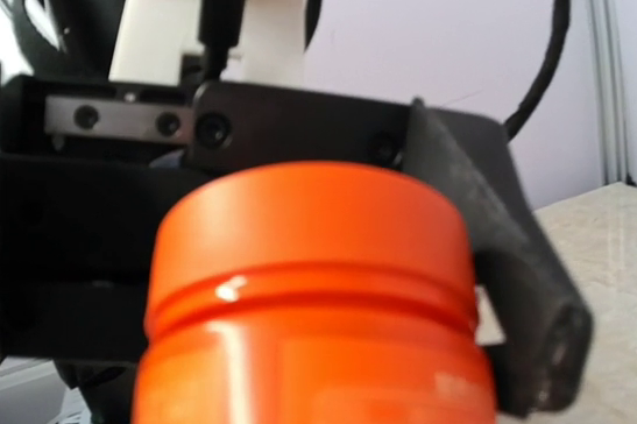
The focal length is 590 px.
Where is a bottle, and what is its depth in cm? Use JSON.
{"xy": [316, 398], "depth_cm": 6.0}
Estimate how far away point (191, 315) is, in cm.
7.0
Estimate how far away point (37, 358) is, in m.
0.13
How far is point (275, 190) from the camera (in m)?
0.07
